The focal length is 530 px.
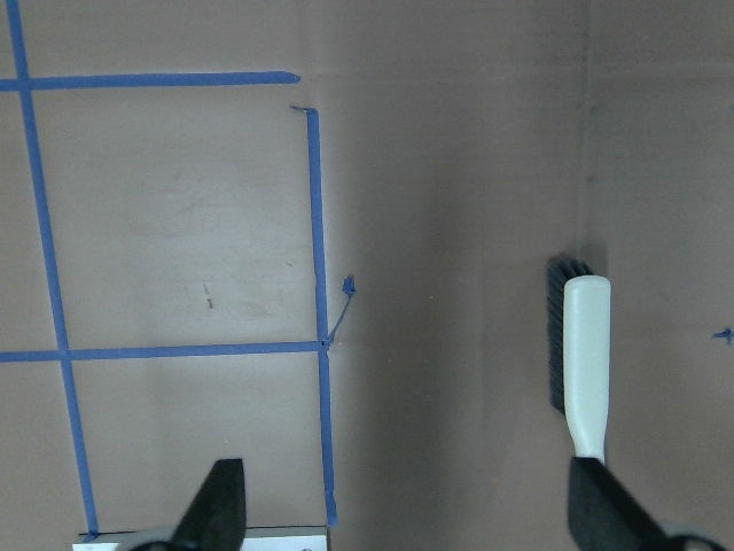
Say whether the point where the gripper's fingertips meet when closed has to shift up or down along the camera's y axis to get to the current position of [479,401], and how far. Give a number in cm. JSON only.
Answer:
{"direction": "down", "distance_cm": 6.2}

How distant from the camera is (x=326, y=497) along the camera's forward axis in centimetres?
53.1

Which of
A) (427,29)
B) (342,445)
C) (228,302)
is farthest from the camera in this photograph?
(342,445)

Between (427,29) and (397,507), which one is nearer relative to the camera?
(427,29)

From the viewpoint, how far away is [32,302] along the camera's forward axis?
48.2 centimetres

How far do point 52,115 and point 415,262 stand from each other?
33.6cm

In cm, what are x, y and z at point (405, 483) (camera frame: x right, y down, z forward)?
(3.5, 20.5, 53.1)

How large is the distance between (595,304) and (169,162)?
0.38 metres

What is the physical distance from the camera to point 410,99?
455 millimetres

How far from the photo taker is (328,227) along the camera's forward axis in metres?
0.48

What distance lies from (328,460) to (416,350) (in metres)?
0.14

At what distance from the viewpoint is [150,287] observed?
0.48m

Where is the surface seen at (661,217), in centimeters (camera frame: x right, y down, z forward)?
(26.5, -5.5, 48.3)

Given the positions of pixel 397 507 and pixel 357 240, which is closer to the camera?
pixel 357 240

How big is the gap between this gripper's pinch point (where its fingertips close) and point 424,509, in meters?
0.42

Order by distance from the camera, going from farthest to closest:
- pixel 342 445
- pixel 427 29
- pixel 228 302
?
1. pixel 342 445
2. pixel 228 302
3. pixel 427 29

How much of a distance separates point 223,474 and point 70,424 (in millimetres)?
458

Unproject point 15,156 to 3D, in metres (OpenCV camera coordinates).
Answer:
(-0.305, -0.104, 0.455)

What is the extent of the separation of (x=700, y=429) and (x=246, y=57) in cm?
55.3

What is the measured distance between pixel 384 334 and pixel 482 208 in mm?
146

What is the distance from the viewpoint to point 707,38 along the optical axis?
0.45 m

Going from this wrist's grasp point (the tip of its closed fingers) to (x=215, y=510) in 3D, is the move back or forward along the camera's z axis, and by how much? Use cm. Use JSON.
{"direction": "back", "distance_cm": 4.1}

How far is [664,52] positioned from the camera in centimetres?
45.3

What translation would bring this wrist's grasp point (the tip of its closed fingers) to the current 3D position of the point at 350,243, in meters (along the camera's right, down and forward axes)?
(-0.030, -0.088, 0.319)

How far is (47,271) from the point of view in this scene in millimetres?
477

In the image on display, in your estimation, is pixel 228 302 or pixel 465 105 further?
pixel 228 302

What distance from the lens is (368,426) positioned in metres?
0.52
